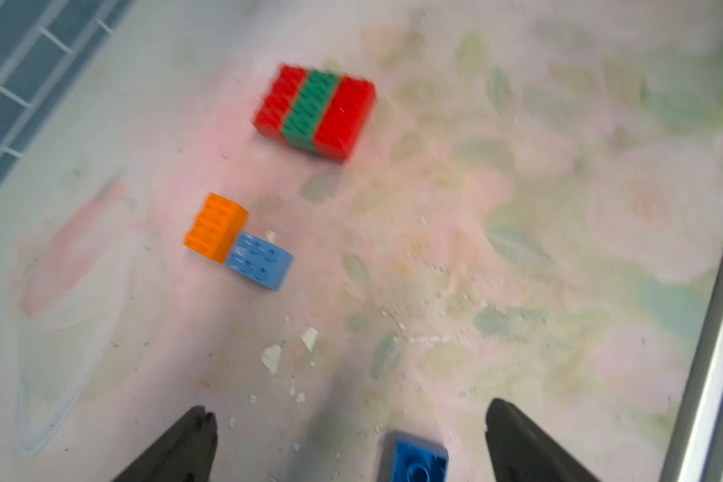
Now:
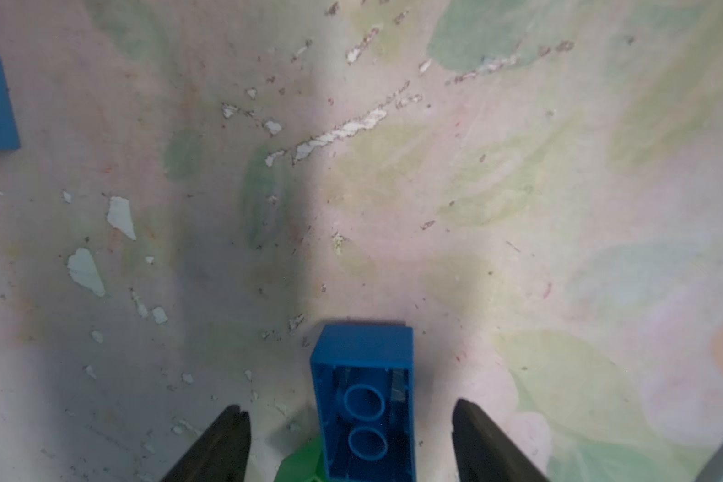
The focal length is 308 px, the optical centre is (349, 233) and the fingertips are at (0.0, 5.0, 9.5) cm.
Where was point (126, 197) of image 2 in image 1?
[317, 330]
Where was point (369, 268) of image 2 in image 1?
[430, 408]
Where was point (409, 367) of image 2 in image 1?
[445, 462]
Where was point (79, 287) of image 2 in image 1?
[262, 365]
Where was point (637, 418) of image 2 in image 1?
out of view
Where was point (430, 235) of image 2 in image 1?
[462, 400]
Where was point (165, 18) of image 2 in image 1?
[371, 272]
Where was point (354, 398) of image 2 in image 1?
[410, 477]
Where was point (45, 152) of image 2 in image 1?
[288, 297]
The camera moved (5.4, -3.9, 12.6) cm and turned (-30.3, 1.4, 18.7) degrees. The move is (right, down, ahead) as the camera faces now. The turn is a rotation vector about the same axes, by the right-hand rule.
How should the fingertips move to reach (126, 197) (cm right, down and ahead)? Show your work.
In image 1: (317, 330)
Lens distortion: small
Without the rotation = (317, 330) rotated by (30.3, -1.4, -18.7) degrees = (316, 172)
Parallax in x = 316 - 126 = 190 px
Pixels from centre = 316 - 349 = -33 px
Depth = (focal length * move right - pixels from centre * move ahead) / parallax = (308 * 5.4 - (-33) * 12.6) / 190 = (1663.2 - (-415.8)) / 190 = 2079 / 190 = 10.9 cm
Right of the camera = (x - centre x) * depth / focal length = (126 - 349) * 10.9 / 308 = -7.9 cm
Down from the camera = (y - centre y) * depth / focal length = (197 - 233) * 10.9 / 308 = -1.3 cm
From the fingertips = (right, down, depth) - fingertips = (-7.9, -1.3, 10.9) - (0.0, 5.0, 9.5) = (-7.9, -6.3, 1.4) cm
Between the fingers? no
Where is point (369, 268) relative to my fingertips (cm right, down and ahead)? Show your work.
In image 1: (430, 408)
Lens distortion: small, but non-square pixels can throw off triangulation
Estimated depth ~ 10.3 cm
Right of the camera = (x - centre x) * depth / focal length = (369 - 349) * 10.3 / 308 = 0.7 cm
Down from the camera = (y - centre y) * depth / focal length = (268 - 233) * 10.3 / 308 = 1.2 cm
From the fingertips = (right, down, depth) - fingertips = (0.7, 1.2, 10.3) - (0.0, 5.0, 9.5) = (0.7, -3.8, 0.8) cm
Between the fingers? no
